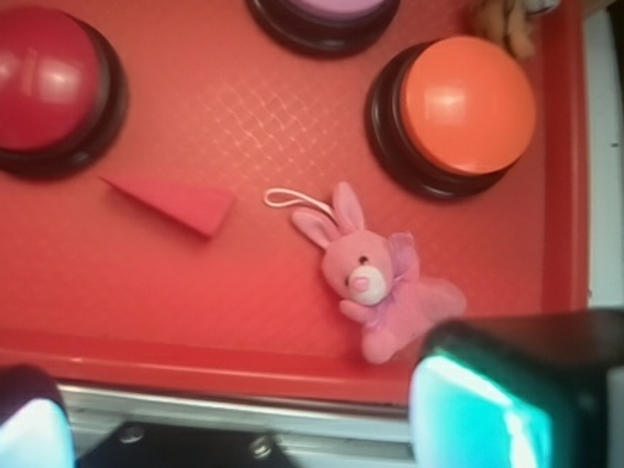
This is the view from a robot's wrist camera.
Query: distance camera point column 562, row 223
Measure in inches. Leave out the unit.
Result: 10.7
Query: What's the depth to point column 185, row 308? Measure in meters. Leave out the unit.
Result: 0.232
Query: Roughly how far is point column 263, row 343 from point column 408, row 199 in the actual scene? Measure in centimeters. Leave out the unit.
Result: 11.0
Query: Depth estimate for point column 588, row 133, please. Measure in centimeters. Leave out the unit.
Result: 27.7
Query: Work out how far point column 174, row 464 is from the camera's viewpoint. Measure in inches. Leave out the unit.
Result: 8.0
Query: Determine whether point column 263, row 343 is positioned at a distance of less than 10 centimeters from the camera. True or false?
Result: False
